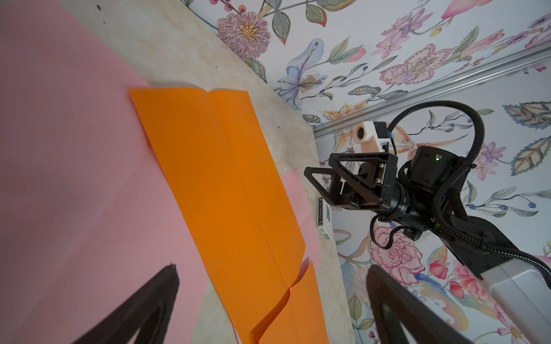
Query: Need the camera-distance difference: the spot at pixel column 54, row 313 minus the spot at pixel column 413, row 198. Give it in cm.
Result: -19.4 cm
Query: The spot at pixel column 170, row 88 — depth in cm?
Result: 19.5 cm
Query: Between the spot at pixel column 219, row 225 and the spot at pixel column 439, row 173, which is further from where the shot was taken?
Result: The spot at pixel column 439, row 173
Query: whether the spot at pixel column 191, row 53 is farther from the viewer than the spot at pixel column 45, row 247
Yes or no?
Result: Yes
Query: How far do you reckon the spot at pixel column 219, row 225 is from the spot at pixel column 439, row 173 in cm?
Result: 31.8 cm
